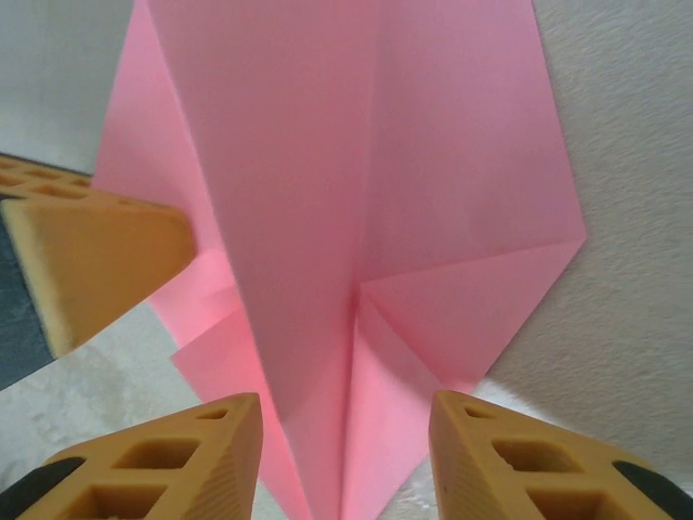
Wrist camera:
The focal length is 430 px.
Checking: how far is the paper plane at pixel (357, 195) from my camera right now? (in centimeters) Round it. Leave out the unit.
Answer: 11
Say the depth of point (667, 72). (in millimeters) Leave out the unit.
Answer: 76
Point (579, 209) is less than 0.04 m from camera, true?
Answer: No.
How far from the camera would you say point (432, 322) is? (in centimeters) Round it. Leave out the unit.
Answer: 11
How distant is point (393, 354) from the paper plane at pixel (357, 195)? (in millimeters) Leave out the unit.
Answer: 43
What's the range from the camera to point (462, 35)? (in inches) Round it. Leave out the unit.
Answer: 4
